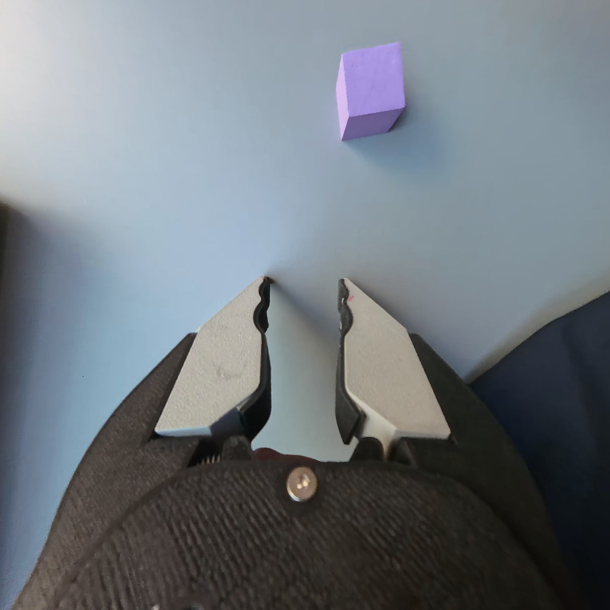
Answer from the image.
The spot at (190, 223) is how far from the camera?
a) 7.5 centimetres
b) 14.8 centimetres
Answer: b) 14.8 centimetres
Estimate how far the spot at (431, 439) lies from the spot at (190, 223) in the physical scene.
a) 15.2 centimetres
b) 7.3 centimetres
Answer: a) 15.2 centimetres
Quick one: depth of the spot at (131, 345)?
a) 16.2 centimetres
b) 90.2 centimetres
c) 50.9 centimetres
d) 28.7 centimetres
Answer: a) 16.2 centimetres
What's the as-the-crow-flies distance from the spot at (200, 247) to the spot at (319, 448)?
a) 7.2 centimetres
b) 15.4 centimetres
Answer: b) 15.4 centimetres
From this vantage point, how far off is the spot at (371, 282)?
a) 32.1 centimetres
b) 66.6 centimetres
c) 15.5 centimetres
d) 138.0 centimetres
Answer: c) 15.5 centimetres
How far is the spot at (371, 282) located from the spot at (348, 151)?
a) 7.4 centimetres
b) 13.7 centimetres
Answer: a) 7.4 centimetres
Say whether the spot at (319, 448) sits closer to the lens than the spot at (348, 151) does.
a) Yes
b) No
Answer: b) No
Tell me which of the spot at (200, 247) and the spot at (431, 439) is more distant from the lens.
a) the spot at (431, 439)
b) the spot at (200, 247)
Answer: b) the spot at (200, 247)
